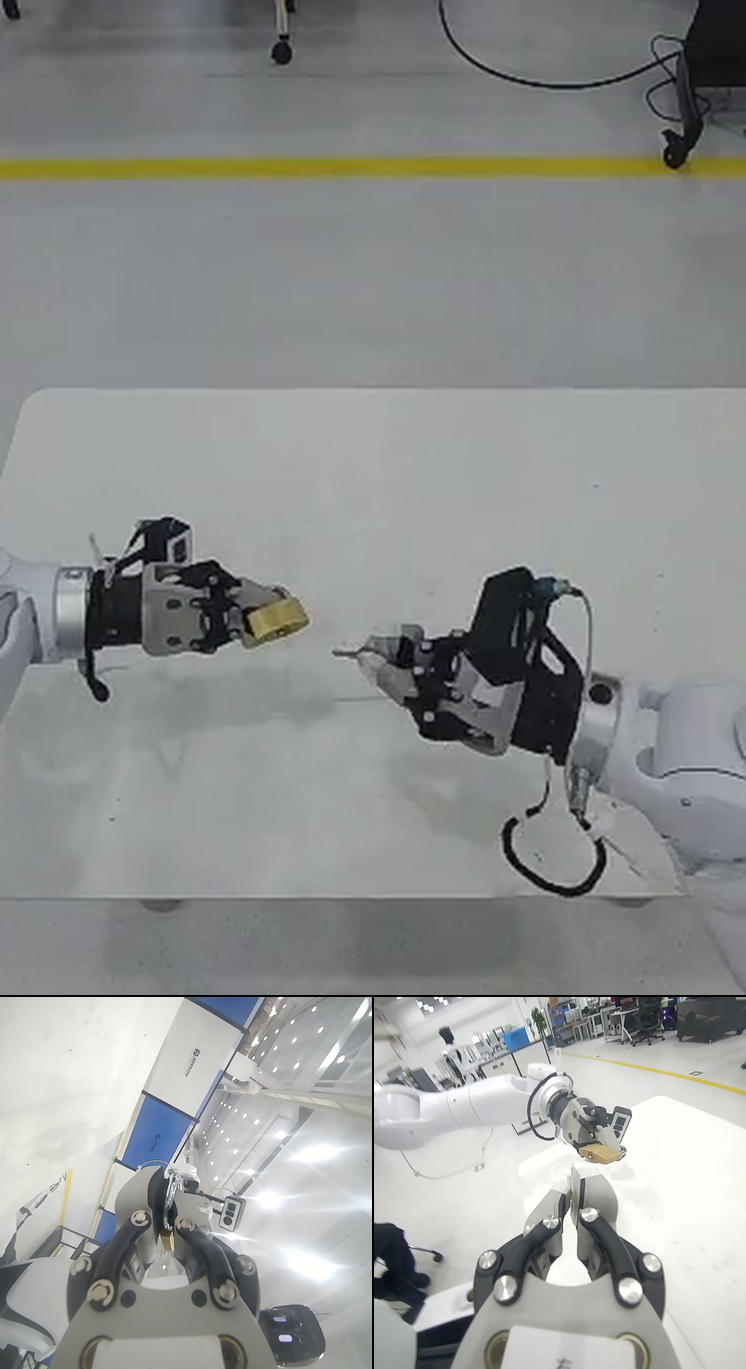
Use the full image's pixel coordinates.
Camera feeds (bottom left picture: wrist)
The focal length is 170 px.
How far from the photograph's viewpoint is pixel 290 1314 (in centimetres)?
53.4

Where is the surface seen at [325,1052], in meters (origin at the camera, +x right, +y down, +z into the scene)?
(4.010, -3.729, 4.760)

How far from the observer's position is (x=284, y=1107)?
6.05m

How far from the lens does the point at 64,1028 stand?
15.4 centimetres

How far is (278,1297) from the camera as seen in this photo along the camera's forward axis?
16.537 feet

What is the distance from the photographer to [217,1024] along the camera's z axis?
2.32 m

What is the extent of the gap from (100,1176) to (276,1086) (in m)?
7.16

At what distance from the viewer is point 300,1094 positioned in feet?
17.81

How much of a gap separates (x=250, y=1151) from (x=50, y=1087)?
740.1 centimetres

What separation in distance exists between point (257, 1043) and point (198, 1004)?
22.441 ft

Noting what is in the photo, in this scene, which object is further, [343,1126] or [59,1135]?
[343,1126]

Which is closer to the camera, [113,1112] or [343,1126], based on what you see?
[113,1112]

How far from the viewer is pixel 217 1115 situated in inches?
354.71

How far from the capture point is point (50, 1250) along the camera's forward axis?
7.027ft

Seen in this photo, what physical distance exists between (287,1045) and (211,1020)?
595.1 centimetres

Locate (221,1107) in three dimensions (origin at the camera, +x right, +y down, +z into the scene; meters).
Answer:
(1.831, -3.896, 8.794)

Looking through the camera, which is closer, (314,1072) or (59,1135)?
(59,1135)
